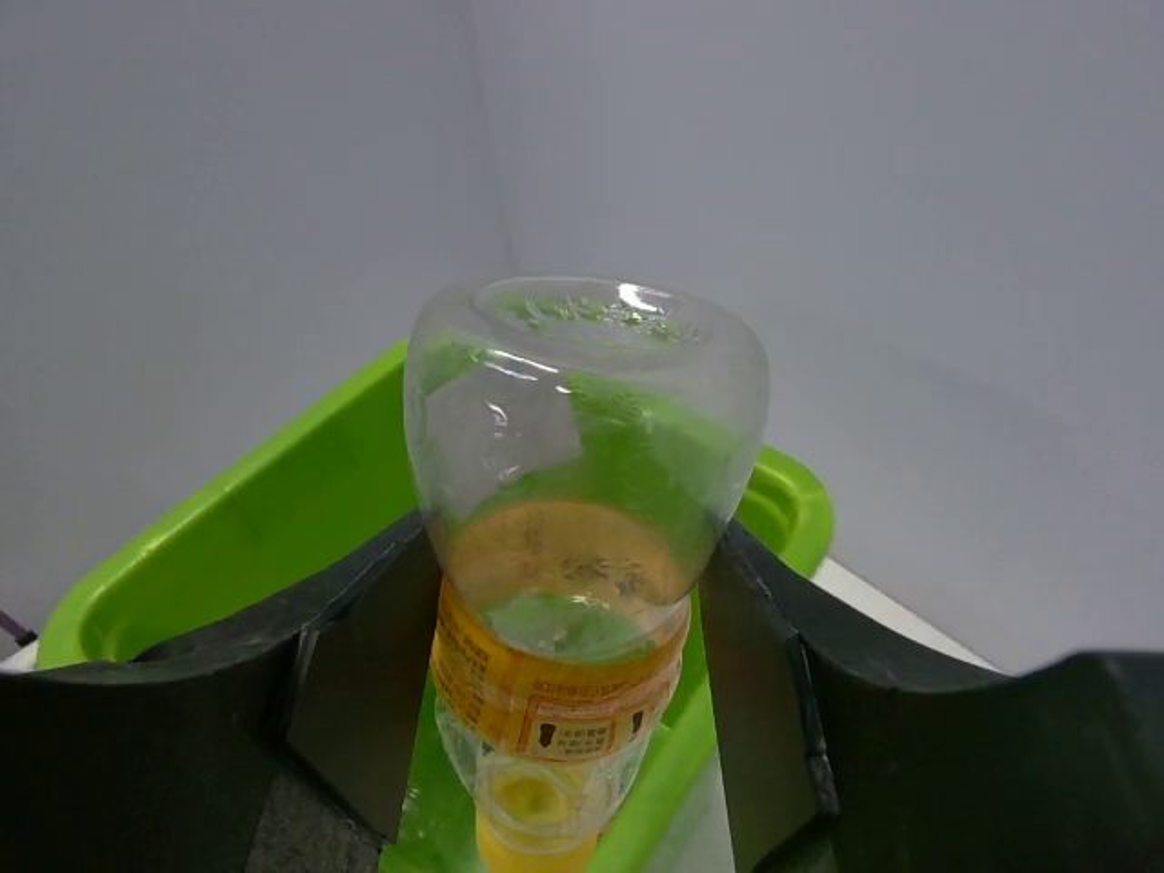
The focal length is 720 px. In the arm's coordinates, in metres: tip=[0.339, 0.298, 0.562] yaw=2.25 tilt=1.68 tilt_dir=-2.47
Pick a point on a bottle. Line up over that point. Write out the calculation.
Bottle: pixel (559, 608)
Spot straight below the gripper: (611, 811)
Offset right in the image ≈ 0.001 m
Offset up in the image ≈ -0.028 m (as if seen from straight overhead; perspective puts the point's pixel above the landing spot)
Image right, in the arm's axes = (cos(yaw), sin(yaw)) = (cos(2.25), sin(2.25)) = (-0.628, 0.778)
Image up, in the arm's axes = (-sin(yaw), cos(yaw)) = (-0.778, -0.628)
Move = offset right · image right + offset up · image up = 0.001 · (-0.628, 0.778) + (-0.028) · (-0.778, -0.628) = (0.021, 0.018) m
Goal = tip + move = (0.339, 0.298) + (0.021, 0.018) = (0.360, 0.316) m
Distance to move = √(0.021² + 0.018²) = 0.028 m
Already lined up (within 0.02 m)? 0.028 ≥ 0.02, so no
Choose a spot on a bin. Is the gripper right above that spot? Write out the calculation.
Bin: pixel (324, 482)
Spot straight below the gripper: (611, 811)
Offset right in the image ≈ -0.175 m
Offset up in the image ≈ 0.197 m
Image right, in the arm's axes = (cos(yaw), sin(yaw)) = (cos(2.25), sin(2.25)) = (-0.628, 0.778)
Image up, in the arm's axes = (-sin(yaw), cos(yaw)) = (-0.778, -0.628)
Move = offset right · image right + offset up · image up = -0.175 · (-0.628, 0.778) + 0.197 · (-0.778, -0.628) = (-0.043, -0.260) m
Goal = tip + move = (0.339, 0.298) + (-0.043, -0.260) = (0.296, 0.038) m
Distance to move = √((-0.043)² + (-0.260)²) = 0.264 m
Lined up (within 0.02 m)? 0.264 ≥ 0.02, so no
